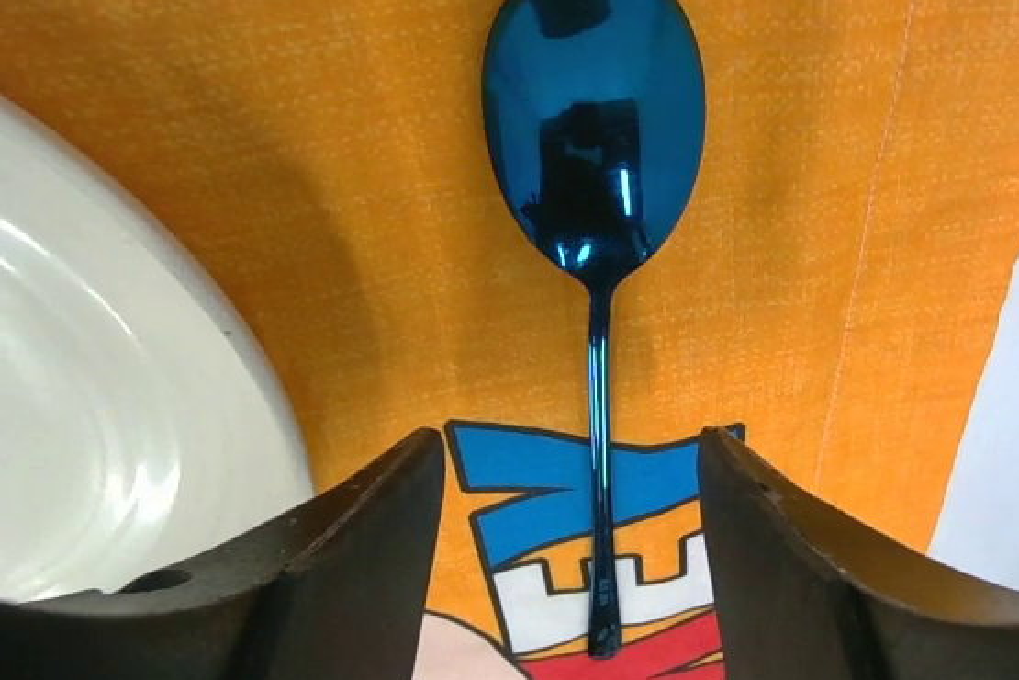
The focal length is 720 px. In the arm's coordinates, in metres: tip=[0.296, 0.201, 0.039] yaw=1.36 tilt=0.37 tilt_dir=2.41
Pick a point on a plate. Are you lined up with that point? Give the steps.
Plate: pixel (153, 445)
Going straight down, the gripper lands at: (552, 380)
Offset right in the image ~ -0.086 m
Offset up in the image ~ -0.003 m
Image right, in the arm's axes = (cos(yaw), sin(yaw)) = (cos(1.36), sin(1.36)) = (0.209, 0.978)
Image up, in the arm's axes = (-sin(yaw), cos(yaw)) = (-0.978, 0.209)
Move = offset right * image right + offset up * image up = -0.086 * (0.209, 0.978) + (-0.003) * (-0.978, 0.209) = (-0.015, -0.085) m
New position = tip + move = (0.296, 0.201) + (-0.015, -0.085) = (0.281, 0.116) m
Length of the move = sqrt((-0.015)**2 + (-0.085)**2) = 0.086 m
Lined up (within 0.02 m)? 0.086 >= 0.02, so no
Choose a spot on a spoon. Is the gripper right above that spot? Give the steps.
Spoon: pixel (593, 89)
Going straight down, the gripper lands at: (552, 380)
Offset right in the image ~ 0.006 m
Offset up in the image ~ 0.068 m
Image right, in the arm's axes = (cos(yaw), sin(yaw)) = (cos(1.36), sin(1.36)) = (0.209, 0.978)
Image up, in the arm's axes = (-sin(yaw), cos(yaw)) = (-0.978, 0.209)
Move = offset right * image right + offset up * image up = 0.006 * (0.209, 0.978) + 0.068 * (-0.978, 0.209) = (-0.065, 0.020) m
New position = tip + move = (0.296, 0.201) + (-0.065, 0.020) = (0.231, 0.221) m
Length of the move = sqrt((-0.065)**2 + 0.020**2) = 0.068 m
Lined up (within 0.02 m)? 0.068 >= 0.02, so no
